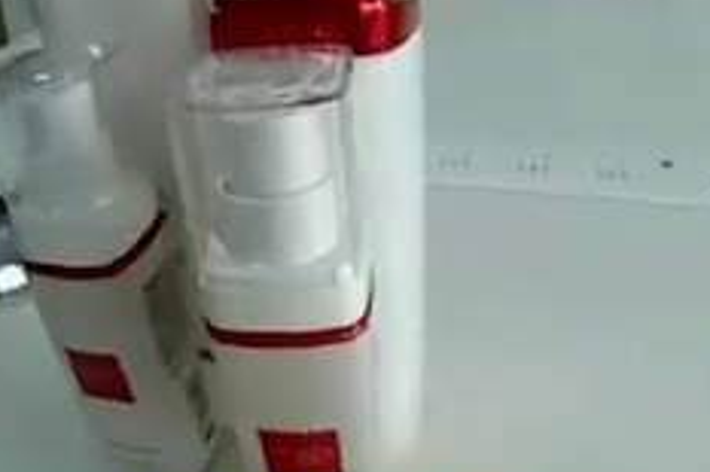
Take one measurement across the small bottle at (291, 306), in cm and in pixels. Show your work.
Actual size: about 2.8 cm
Edges: (205, 316), (371, 298)
Size in pixels = sqrt((371 - 205)^2 + (316 - 298)^2) = 167 px
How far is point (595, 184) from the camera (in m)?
0.31
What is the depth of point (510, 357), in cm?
20.8
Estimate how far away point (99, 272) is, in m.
0.12
